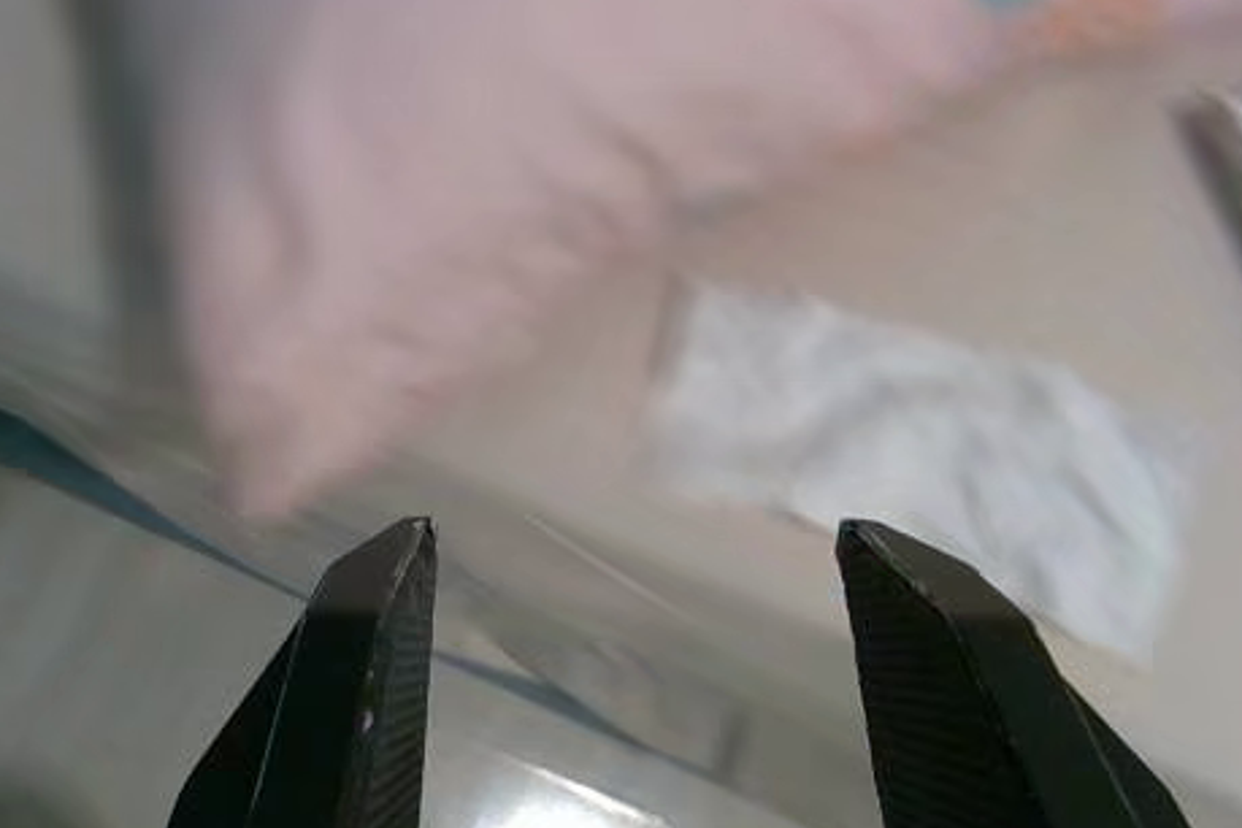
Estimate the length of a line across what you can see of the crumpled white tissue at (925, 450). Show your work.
Actual span ≈ 20.1 cm
Opposite edges: (660, 352), (1183, 545)
Span in pixels = √((1183 − 660)² + (545 − 352)²) = 557 px
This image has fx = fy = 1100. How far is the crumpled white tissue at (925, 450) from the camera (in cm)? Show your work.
Distance from the camera = focal length × actual span / span in pixels = 1100 × 20.1 / 557 = 39.7 cm
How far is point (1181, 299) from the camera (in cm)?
42.3
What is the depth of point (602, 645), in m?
0.455
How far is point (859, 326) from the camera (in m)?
0.406
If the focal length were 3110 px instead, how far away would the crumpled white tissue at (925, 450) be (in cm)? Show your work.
Distance from the camera = focal length × actual span / span in pixels = 3110 × 20.1 / 557 = 112.2 cm
